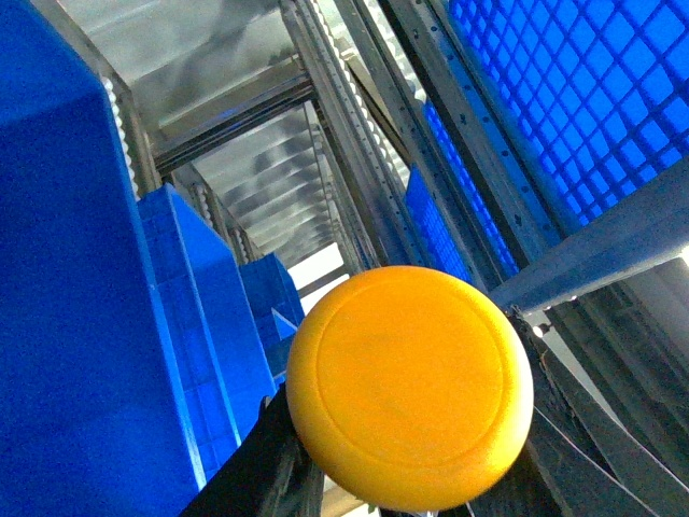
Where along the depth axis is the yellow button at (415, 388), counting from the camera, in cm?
I'd say 6.4 centimetres.
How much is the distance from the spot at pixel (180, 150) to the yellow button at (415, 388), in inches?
~48.1 inches
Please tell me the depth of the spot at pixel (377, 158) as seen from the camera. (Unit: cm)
91.8 centimetres or so.
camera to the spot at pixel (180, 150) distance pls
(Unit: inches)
Its depth is about 45.3 inches.
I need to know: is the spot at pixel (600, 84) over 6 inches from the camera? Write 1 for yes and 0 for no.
1
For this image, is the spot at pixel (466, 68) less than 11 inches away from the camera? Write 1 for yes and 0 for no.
0
